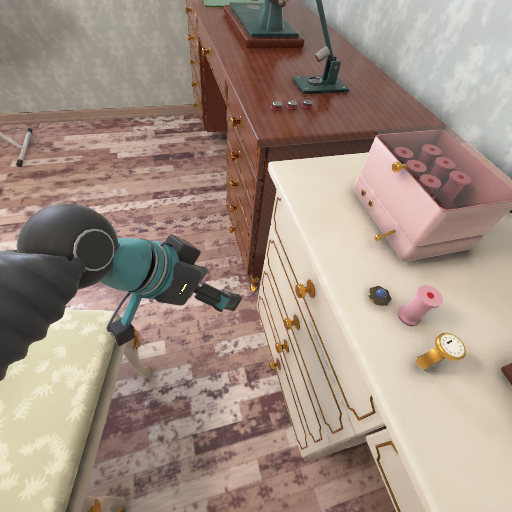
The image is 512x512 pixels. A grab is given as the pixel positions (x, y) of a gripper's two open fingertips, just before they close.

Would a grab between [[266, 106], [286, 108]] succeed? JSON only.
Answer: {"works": true}

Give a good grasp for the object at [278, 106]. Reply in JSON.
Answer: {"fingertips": [[267, 106], [285, 108]]}

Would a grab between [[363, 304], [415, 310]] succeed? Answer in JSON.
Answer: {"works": false, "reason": "finger_hits_object"}

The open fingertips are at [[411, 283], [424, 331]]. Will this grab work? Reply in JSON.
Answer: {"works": true}

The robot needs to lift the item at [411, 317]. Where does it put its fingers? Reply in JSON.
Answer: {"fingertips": [[402, 292], [435, 320]]}

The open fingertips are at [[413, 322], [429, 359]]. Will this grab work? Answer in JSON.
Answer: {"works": false, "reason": "finger_hits_object"}

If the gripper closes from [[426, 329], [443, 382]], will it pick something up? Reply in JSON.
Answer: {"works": true}

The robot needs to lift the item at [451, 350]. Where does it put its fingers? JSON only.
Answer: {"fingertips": [[427, 334], [442, 376]]}

